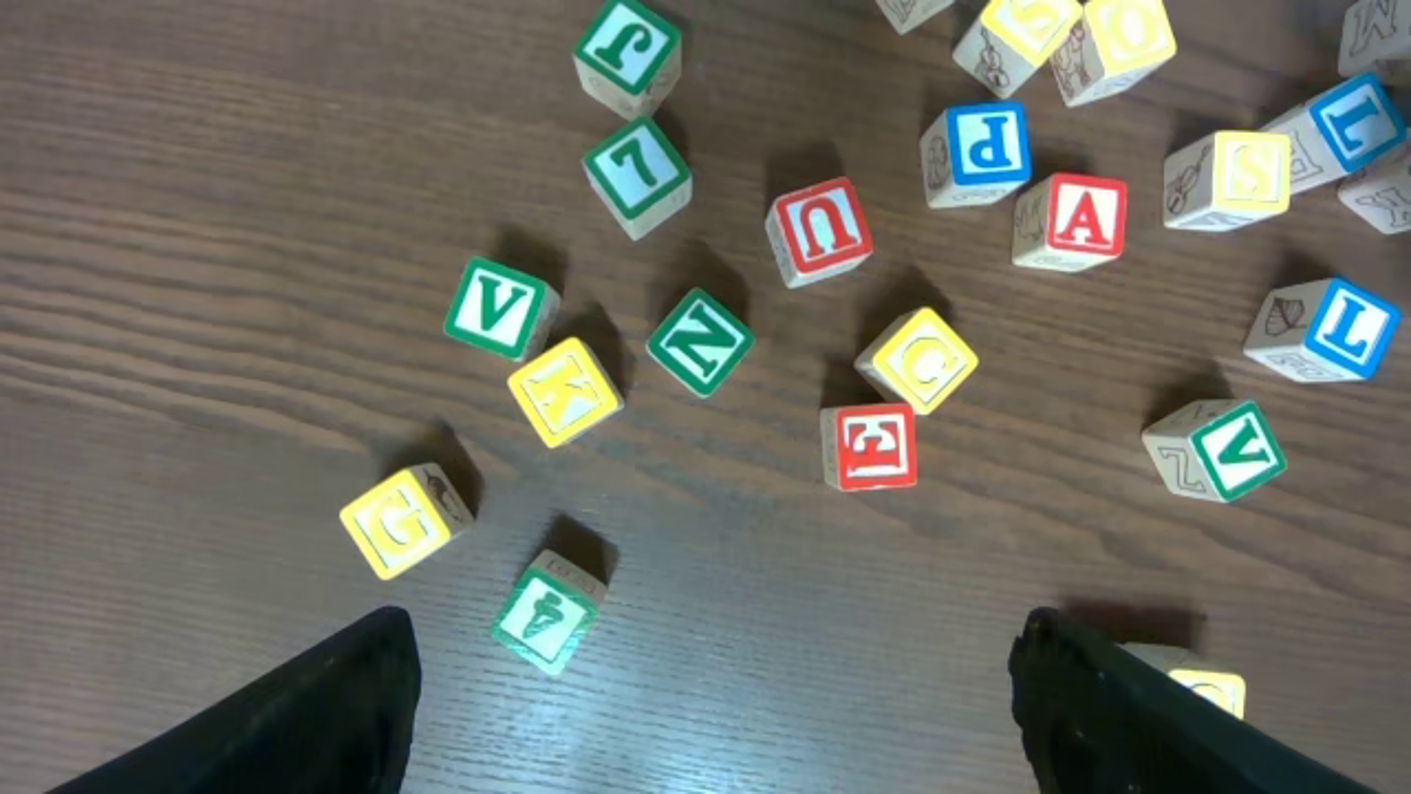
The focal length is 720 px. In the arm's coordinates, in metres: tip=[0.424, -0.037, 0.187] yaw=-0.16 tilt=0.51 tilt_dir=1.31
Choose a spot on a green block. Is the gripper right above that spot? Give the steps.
Green block: at (702, 340)
Spot straight below the gripper: (678, 504)
Error right in the picture ≈ 0.007 m
Error up in the picture ≈ 0.062 m
Picture right, in the arm's axes = (cos(yaw), sin(yaw)) = (cos(-0.16), sin(-0.16)) = (0.987, -0.159)
Picture up, in the arm's axes = (-sin(yaw), cos(yaw)) = (0.159, 0.987)
Move = error right × picture right + error up × picture up = 0.007 × (0.987, -0.159) + 0.062 × (0.159, 0.987) = (0.017, 0.060) m
New position = tip + move = (0.424, -0.037) + (0.017, 0.060) = (0.441, 0.023) m
Distance to move = √(0.017² + 0.060²) = 0.062 m
Lined up (within 0.02 m)? 0.062 ≥ 0.02, so no
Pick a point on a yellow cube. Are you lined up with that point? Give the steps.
Yellow cube: at (918, 362)
Spot straight below the gripper: (678, 504)
Error right in the picture ≈ 0.086 m
Error up in the picture ≈ 0.056 m
Picture right, in the arm's axes = (cos(yaw), sin(yaw)) = (cos(-0.16), sin(-0.16)) = (0.987, -0.159)
Picture up, in the arm's axes = (-sin(yaw), cos(yaw)) = (0.159, 0.987)
Move = error right × picture right + error up × picture up = 0.086 × (0.987, -0.159) + 0.056 × (0.159, 0.987) = (0.094, 0.042) m
New position = tip + move = (0.424, -0.037) + (0.094, 0.042) = (0.518, 0.005) m
Distance to move = √(0.094² + 0.042²) = 0.103 m
Lined up (within 0.02 m)? 0.103 ≥ 0.02, so no
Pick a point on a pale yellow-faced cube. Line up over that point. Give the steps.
Pale yellow-faced cube: at (565, 393)
Spot straight below the gripper: (678, 504)
Error right in the picture ≈ -0.042 m
Error up in the picture ≈ 0.043 m
Picture right, in the arm's axes = (cos(yaw), sin(yaw)) = (cos(-0.16), sin(-0.16)) = (0.987, -0.159)
Picture up, in the arm's axes = (-sin(yaw), cos(yaw)) = (0.159, 0.987)
Move = error right × picture right + error up × picture up = -0.042 × (0.987, -0.159) + 0.043 × (0.159, 0.987) = (-0.035, 0.049) m
New position = tip + move = (0.424, -0.037) + (-0.035, 0.049) = (0.389, 0.012) m
Distance to move = √((-0.035)² + 0.049²) = 0.060 m
Already lined up (within 0.02 m)? 0.060 ≥ 0.02, so no
